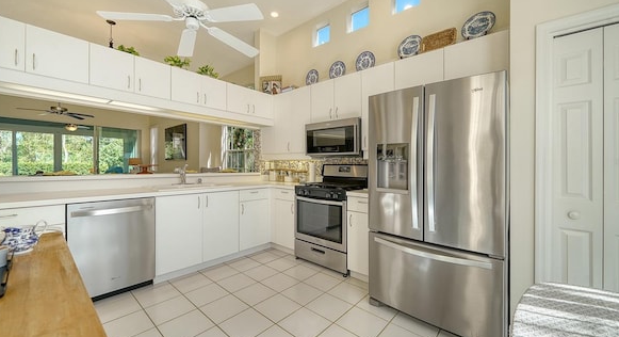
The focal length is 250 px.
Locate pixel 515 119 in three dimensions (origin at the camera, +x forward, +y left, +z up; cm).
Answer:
(174, -142, 34)

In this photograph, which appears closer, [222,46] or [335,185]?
[335,185]

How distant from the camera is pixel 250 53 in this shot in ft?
8.31

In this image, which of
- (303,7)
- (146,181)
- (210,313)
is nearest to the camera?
(210,313)

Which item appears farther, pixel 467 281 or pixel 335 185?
pixel 335 185

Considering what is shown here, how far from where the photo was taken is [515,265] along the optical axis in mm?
1725

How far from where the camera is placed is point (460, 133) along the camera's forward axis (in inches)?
70.6

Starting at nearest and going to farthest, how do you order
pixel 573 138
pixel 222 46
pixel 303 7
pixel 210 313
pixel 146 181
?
pixel 573 138
pixel 210 313
pixel 146 181
pixel 303 7
pixel 222 46

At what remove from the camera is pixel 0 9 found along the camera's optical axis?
11.3 ft

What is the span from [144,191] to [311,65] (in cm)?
298

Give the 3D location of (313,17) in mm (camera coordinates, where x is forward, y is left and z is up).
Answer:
(3993, -65, 2427)

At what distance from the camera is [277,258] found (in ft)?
11.0

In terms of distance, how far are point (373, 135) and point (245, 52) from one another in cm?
151

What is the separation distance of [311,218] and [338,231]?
1.38 feet

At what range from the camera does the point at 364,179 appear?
3.14m

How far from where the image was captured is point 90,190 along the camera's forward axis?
2.62 meters

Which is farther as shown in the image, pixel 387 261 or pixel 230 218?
pixel 230 218

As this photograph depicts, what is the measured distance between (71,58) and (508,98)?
3.60 meters

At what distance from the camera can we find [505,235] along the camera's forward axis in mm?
1672

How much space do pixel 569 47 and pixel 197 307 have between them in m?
3.36

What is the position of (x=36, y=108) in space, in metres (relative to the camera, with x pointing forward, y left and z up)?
(4.88, 5.36, 1.19)

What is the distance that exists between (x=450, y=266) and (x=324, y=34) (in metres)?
3.66

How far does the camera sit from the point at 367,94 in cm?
295
